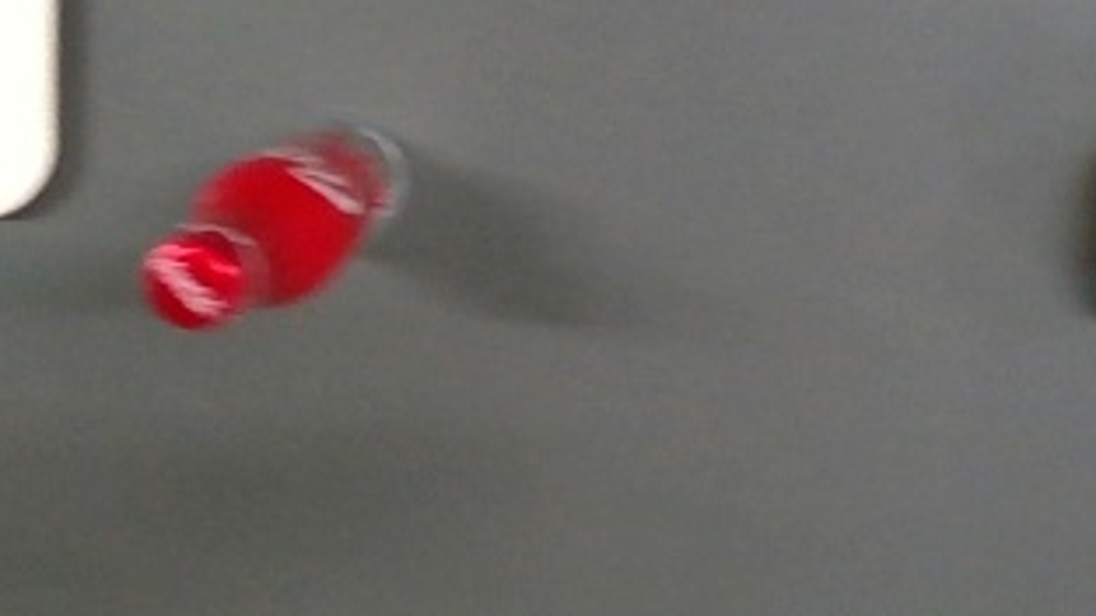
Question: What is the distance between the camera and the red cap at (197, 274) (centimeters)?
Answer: 38.6 cm

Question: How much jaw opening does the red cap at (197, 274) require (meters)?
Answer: 0.030 m

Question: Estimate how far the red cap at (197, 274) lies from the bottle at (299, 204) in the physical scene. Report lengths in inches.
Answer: 2.5 in

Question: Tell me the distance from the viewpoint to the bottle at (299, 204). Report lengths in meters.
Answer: 0.444 m

